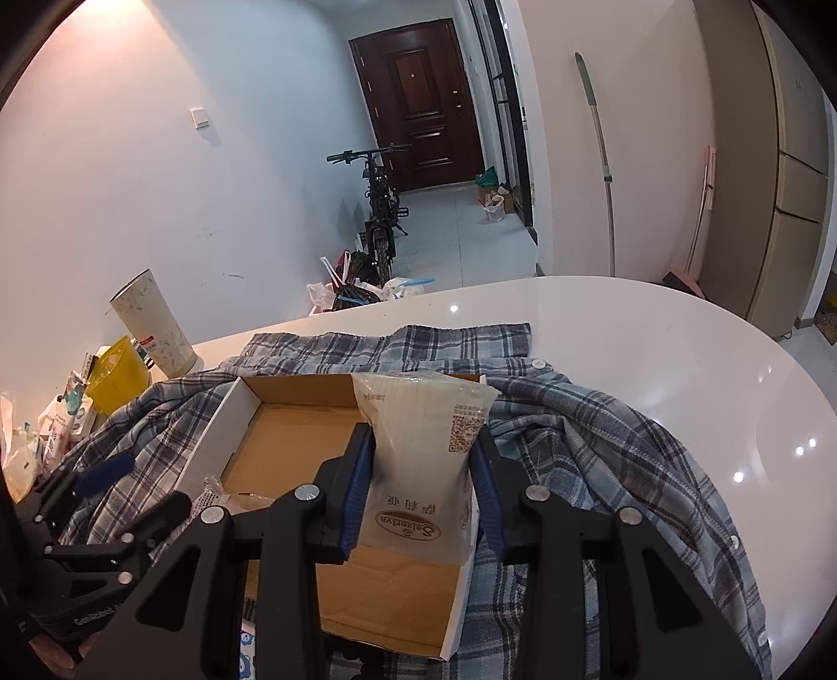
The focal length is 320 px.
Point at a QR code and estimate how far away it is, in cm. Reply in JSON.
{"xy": [466, 426], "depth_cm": 9.7}
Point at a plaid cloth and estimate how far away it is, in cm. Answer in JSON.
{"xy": [579, 442], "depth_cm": 18.8}
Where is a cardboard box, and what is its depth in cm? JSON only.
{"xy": [268, 438], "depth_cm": 27.3}
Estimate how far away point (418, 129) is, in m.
3.154
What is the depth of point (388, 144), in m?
3.291
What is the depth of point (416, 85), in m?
2.771
